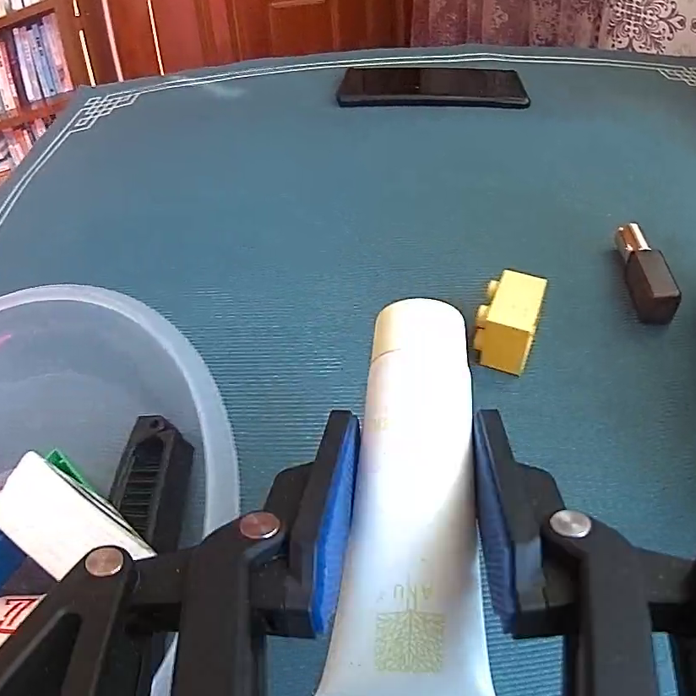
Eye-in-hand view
1. What's the 3D distance the black phone seen at (362, 84) to the cream tube seen at (410, 640)? Tell me briefly.
Best guess: 43.3cm.
2. The yellow brick width? Tell me briefly.
Something like 2.5cm.
3. Whats the length of the yellow brick
Tell me briefly.
Probably 4.2cm.
4. Which one's further back, the black phone or the cream tube? Tell me briefly.
The black phone, I'd say.
